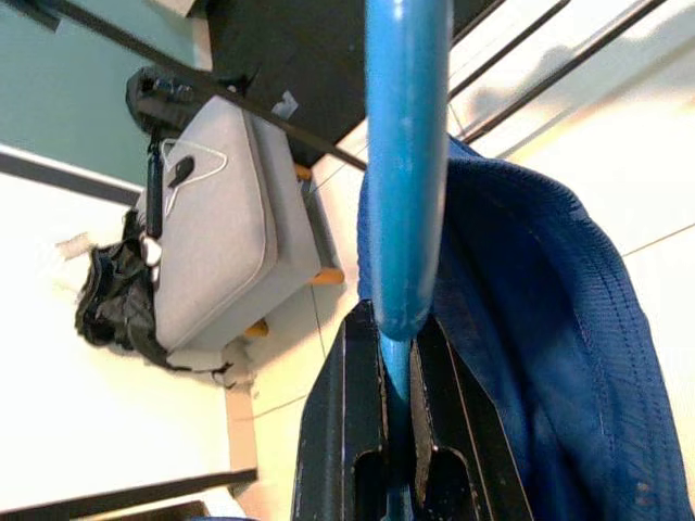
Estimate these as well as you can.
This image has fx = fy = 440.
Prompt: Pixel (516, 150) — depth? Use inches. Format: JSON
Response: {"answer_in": 35.1}

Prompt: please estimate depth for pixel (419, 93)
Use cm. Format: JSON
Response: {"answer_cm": 6.1}

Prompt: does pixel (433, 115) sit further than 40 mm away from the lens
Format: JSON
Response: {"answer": true}

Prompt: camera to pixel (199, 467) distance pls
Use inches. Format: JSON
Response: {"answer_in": 45.8}

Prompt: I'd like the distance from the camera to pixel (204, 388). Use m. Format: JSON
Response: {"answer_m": 1.273}

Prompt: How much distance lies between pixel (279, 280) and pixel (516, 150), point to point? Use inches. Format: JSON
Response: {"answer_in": 22.1}

